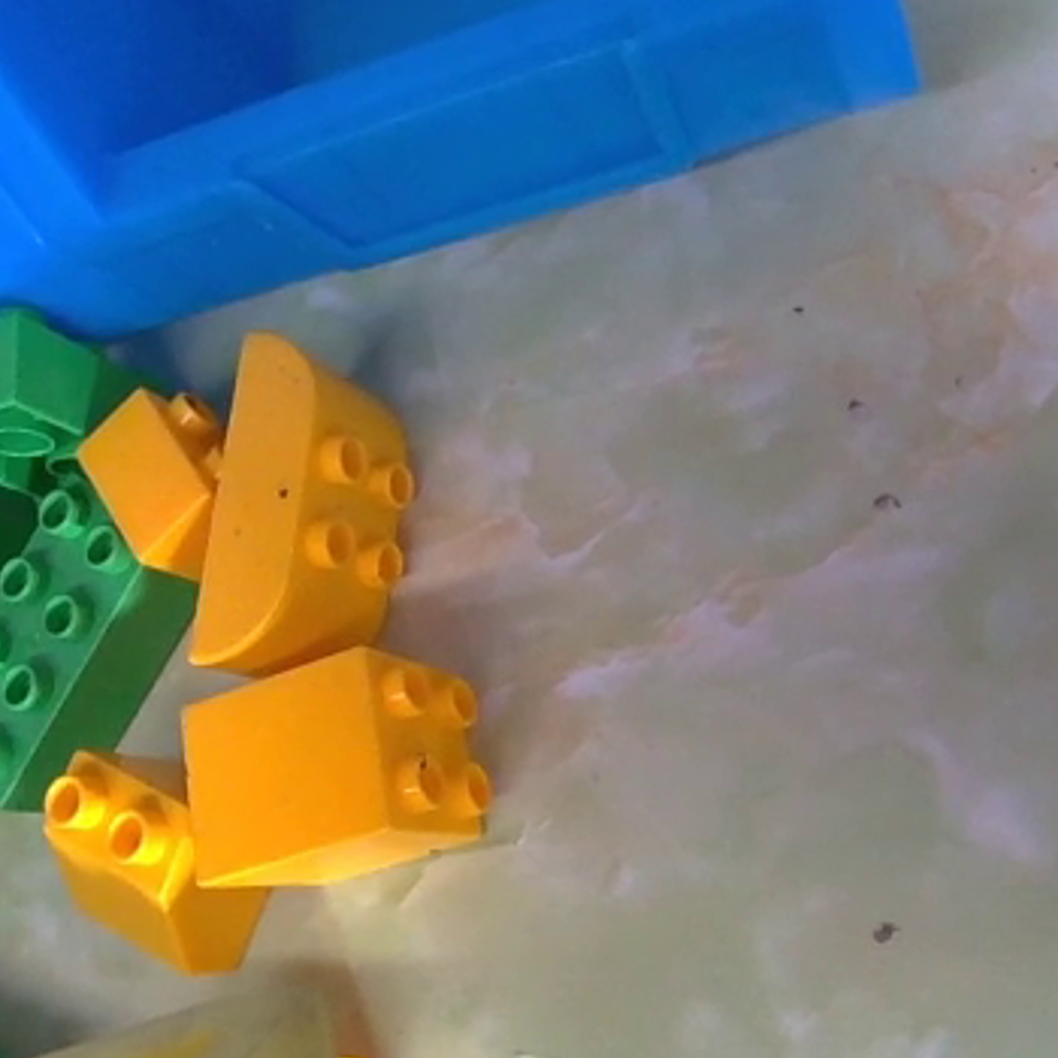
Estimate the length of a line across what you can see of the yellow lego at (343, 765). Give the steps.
Actual size ~ 4.7 cm
Opposite edges: (193, 791), (467, 745)
Size in pixels = sqrt((467 - 193)**2 + (791 - 745)**2) = 278 px
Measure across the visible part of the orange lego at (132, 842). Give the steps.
Actual size ~ 4.8 cm
Opposite edges: (73, 758), (223, 971)
Size in pixels = sqrt((223 - 73)**2 + (971 - 758)**2) = 261 px
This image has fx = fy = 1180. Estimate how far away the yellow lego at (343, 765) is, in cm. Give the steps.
Depth = focal length * actual size / size in pixels = 1180 * 4.7 / 278 = 19.9 cm
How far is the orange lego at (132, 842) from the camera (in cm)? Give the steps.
Depth = focal length * actual size / size in pixels = 1180 * 4.8 / 261 = 21.7 cm
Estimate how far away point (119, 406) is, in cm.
22.9
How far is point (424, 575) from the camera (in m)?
0.233
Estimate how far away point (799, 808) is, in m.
0.197
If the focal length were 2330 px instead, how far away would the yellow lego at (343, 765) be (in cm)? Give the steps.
Depth = focal length * actual size / size in pixels = 2330 * 4.7 / 278 = 39.4 cm
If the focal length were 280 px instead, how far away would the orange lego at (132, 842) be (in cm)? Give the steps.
Depth = focal length * actual size / size in pixels = 280 * 4.8 / 261 = 5.1 cm
